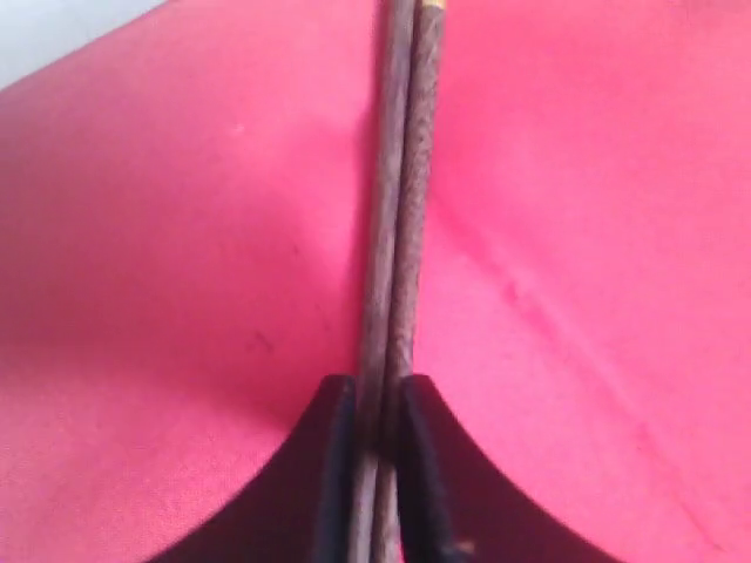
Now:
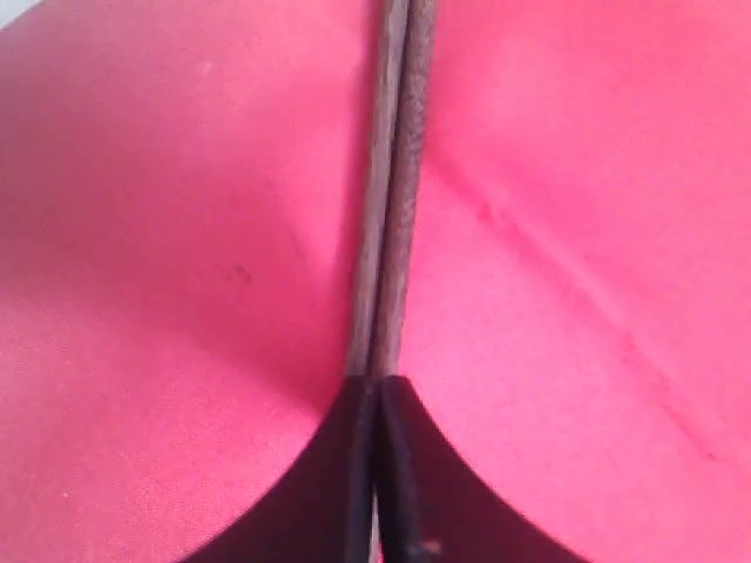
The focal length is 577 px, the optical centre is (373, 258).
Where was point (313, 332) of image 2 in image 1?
hidden
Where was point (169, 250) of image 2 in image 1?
[184, 313]
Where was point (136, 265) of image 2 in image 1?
[147, 328]
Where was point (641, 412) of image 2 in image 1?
[655, 502]
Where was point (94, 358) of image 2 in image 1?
[90, 429]
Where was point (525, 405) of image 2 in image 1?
[545, 493]
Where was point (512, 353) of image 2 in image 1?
[533, 438]
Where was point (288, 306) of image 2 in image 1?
[308, 380]
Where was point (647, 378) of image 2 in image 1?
[659, 467]
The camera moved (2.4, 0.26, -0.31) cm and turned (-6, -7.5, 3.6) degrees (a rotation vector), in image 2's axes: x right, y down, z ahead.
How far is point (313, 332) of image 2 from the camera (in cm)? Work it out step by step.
Same point in image 1: hidden, so can't triangulate
Depth ≈ 13.5 cm
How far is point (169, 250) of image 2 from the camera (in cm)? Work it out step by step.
Same point in image 1: (184, 313)
Lens distortion: small
With the camera's turn undone = (184, 313) rotated by (6, 7.5, -3.6) degrees = (267, 261)
Parallax in x = 267 − 169 = 98 px
Pixels from centre = 267 − 373 = -106 px
Depth = (focal length × move right − pixels from centre × move ahead) ÷ parallax = (577 × 2.4 − (-106) × (-0.31)) ÷ 98 = (1384.8 − 32.86) ÷ 98 = 1351.94 ÷ 98 = 13.8 cm
